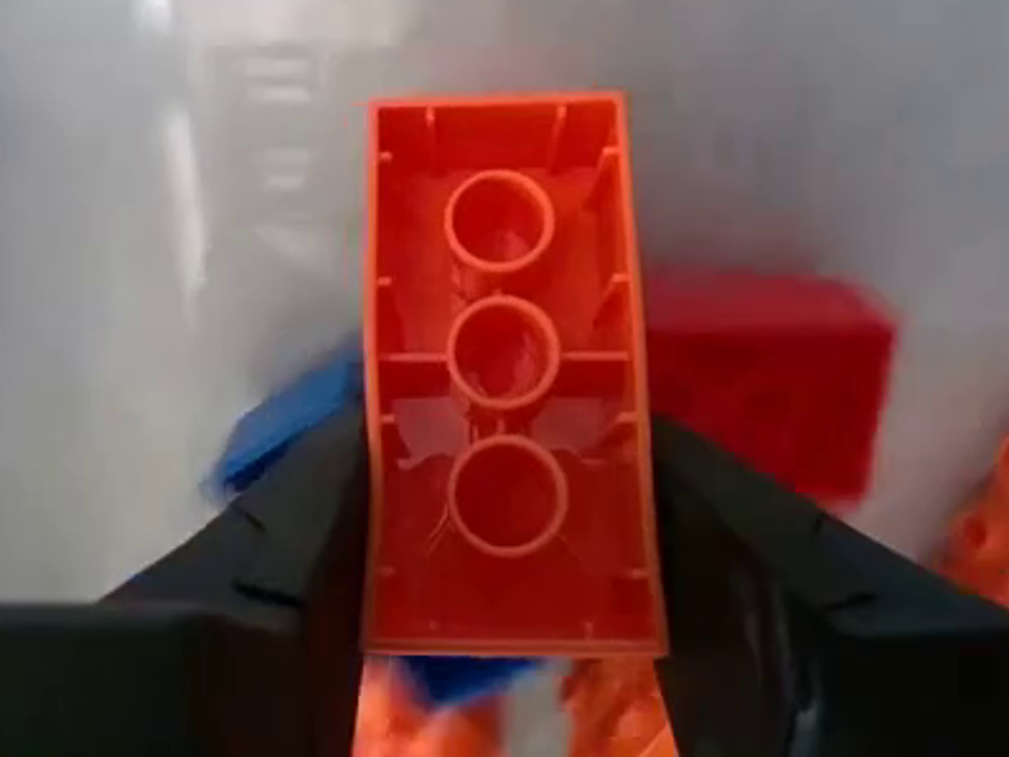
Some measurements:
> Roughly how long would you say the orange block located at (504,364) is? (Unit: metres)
From one end to the other, the orange block located at (504,364) is roughly 0.061 metres.
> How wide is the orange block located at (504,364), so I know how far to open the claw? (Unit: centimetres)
The width across the orange block located at (504,364) works out to 2.9 centimetres.
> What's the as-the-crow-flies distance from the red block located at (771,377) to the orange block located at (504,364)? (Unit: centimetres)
Between the red block located at (771,377) and the orange block located at (504,364), the distance is 4.6 centimetres.
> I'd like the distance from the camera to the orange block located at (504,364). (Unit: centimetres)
The estimated depth of the orange block located at (504,364) from the camera is 9.3 centimetres.
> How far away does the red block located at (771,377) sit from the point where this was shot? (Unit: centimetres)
The red block located at (771,377) is at a depth of 11.5 centimetres.
